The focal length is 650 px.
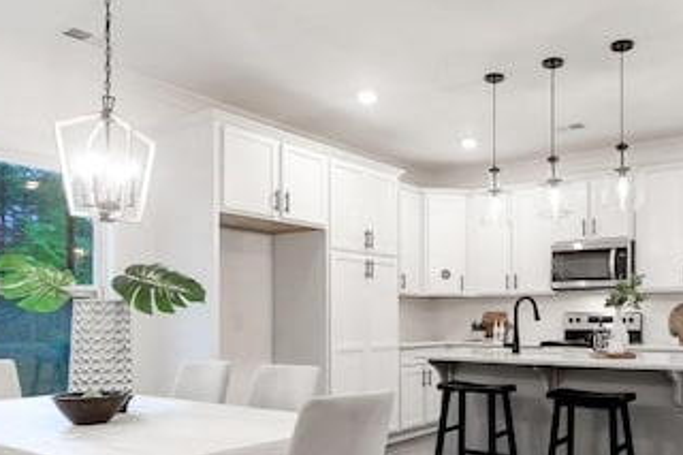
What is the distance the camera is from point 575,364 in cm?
346

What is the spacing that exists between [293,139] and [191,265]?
120cm

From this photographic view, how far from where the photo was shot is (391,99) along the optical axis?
4.99 metres

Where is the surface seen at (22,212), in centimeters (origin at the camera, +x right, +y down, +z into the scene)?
(-187, -6, 432)

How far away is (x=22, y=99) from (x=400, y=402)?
3.52m

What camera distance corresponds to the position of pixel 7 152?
13.9 feet

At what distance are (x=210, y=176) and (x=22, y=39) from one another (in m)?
1.23

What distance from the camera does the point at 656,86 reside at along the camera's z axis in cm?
443

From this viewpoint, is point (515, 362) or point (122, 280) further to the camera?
point (515, 362)

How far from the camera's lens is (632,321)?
17.2 ft

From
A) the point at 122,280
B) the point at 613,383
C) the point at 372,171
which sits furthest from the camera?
the point at 372,171

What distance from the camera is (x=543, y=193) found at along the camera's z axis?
6.08 m

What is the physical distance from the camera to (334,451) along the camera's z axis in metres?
1.72

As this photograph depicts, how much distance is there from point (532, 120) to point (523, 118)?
0.09 metres

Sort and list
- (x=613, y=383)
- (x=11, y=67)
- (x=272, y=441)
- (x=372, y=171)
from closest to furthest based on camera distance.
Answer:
(x=272, y=441), (x=613, y=383), (x=11, y=67), (x=372, y=171)

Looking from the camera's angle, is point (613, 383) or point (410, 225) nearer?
point (613, 383)

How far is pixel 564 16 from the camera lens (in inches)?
139

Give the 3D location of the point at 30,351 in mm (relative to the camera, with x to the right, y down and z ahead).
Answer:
(-1839, 773, 4224)

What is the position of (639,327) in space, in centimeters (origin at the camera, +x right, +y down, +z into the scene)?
(270, 90, 550)

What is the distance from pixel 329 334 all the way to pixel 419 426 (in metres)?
1.51

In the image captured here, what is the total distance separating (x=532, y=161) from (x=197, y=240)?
11.8 feet

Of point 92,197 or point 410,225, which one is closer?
point 92,197

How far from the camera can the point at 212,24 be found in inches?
154
